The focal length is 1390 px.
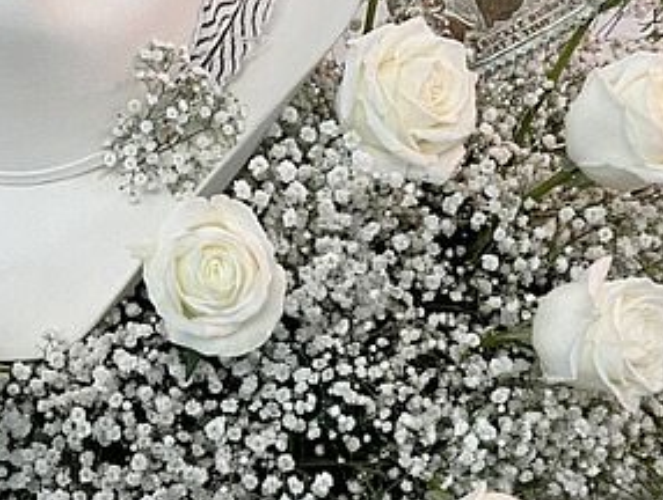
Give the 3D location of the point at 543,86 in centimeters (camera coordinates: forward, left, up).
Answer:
(85, -13, 10)

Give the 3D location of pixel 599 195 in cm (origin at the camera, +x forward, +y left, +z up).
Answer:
(83, -16, 3)

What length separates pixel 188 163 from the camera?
80 cm

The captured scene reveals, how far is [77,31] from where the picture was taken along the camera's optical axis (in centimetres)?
78

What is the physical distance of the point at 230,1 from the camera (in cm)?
86

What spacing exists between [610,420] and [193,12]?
0.35m

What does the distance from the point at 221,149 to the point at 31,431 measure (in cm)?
19

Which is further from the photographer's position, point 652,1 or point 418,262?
point 652,1

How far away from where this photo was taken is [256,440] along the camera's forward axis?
2.37ft

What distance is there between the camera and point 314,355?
766 millimetres

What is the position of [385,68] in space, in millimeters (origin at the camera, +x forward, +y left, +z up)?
(734, -29, 95)

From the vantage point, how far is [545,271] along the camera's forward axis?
80 cm

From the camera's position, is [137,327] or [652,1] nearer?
[137,327]

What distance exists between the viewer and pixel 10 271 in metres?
0.80

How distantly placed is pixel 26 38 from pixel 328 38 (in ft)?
0.62

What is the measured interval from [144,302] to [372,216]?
140mm

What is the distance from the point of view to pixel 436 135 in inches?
28.4

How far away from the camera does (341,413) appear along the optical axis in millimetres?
764

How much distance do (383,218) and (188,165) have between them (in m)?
0.12

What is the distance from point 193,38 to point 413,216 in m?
0.18
